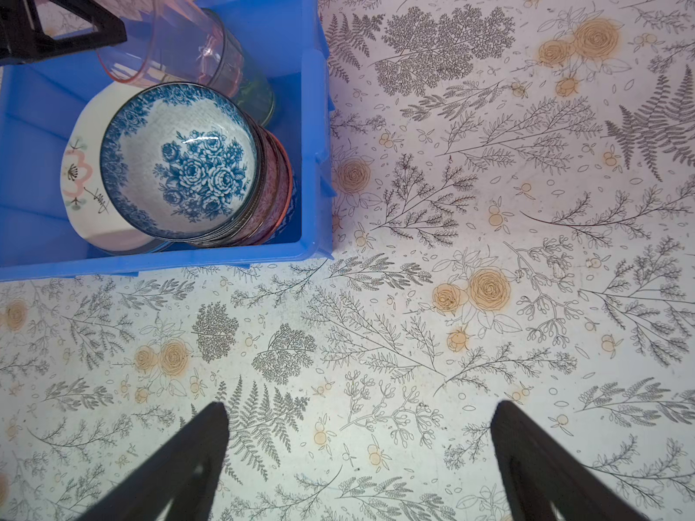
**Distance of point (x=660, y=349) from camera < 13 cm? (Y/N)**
N

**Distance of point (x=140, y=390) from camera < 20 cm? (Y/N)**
N

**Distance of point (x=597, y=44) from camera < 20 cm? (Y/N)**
N

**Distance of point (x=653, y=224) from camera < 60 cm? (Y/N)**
Y

